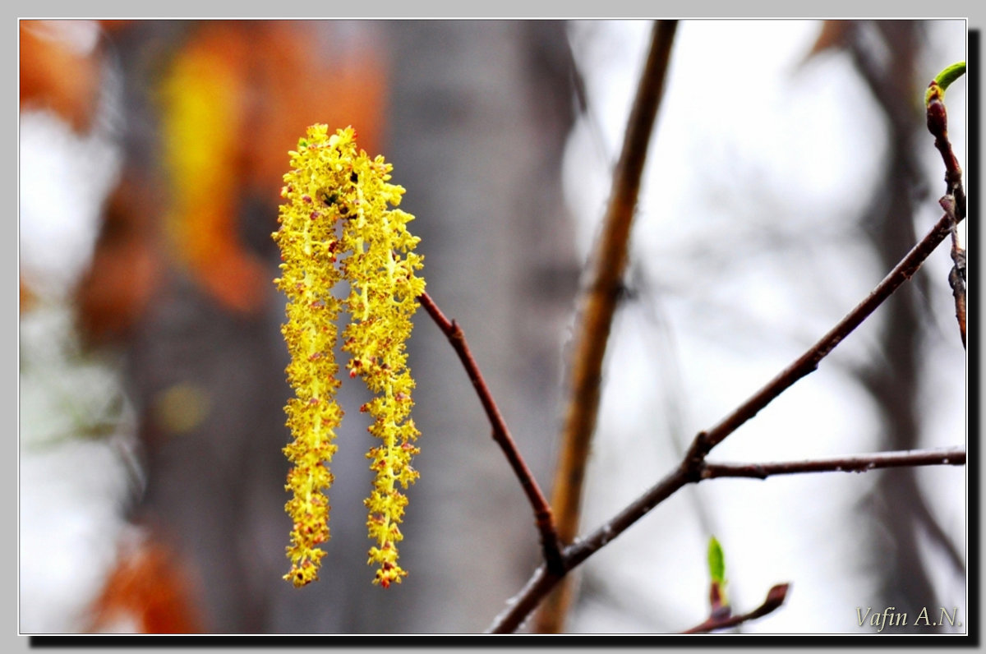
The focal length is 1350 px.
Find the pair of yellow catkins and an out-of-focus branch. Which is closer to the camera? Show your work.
Pair of yellow catkins: at (371, 338), depth ≈ 17.9 cm
Out-of-focus branch: at (601, 301), depth ≈ 21.8 cm
Comparison: 17.9 < 21.8
Closer: pair of yellow catkins
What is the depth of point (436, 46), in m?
0.31
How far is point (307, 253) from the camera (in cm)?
18.0
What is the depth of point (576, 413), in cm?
22.0
